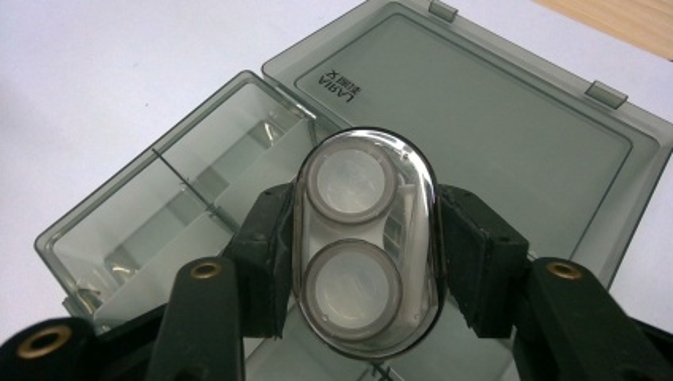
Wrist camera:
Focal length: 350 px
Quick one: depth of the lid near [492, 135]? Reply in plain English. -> 0.203 m or so.
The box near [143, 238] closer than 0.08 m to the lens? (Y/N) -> N
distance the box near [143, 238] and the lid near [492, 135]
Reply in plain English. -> They're about 0.209 m apart.
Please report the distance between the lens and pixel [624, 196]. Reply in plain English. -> Roughly 0.181 m from the viewpoint.
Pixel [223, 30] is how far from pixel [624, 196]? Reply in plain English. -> It's about 0.277 m.
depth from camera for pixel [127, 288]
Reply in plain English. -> Estimated at 0.140 m.
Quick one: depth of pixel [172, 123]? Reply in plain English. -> About 0.224 m.
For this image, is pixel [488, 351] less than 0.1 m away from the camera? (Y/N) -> N
